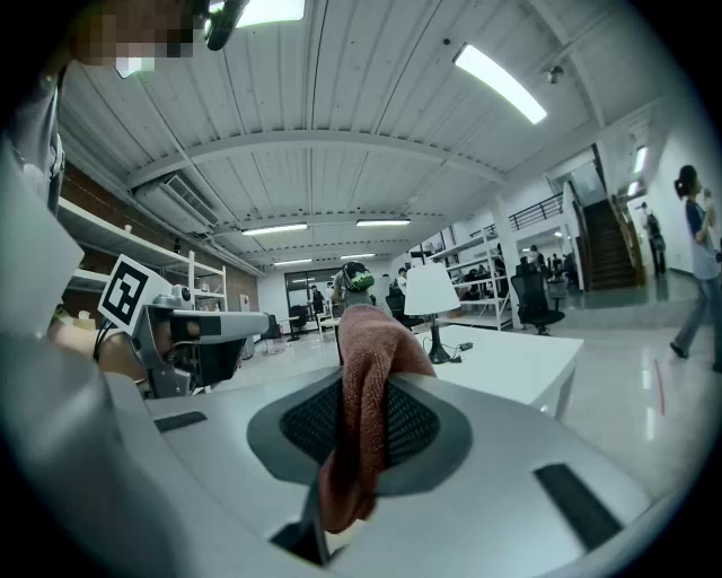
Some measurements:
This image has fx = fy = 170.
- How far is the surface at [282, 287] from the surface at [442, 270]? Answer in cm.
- 552.6 cm.
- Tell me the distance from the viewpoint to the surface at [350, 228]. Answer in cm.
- 423.6 cm.
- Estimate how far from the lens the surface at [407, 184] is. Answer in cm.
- 268.9 cm.
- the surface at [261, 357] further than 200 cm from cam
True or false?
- True.
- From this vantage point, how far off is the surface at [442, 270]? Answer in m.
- 0.586 m.
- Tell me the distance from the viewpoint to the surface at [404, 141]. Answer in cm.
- 171.0 cm.
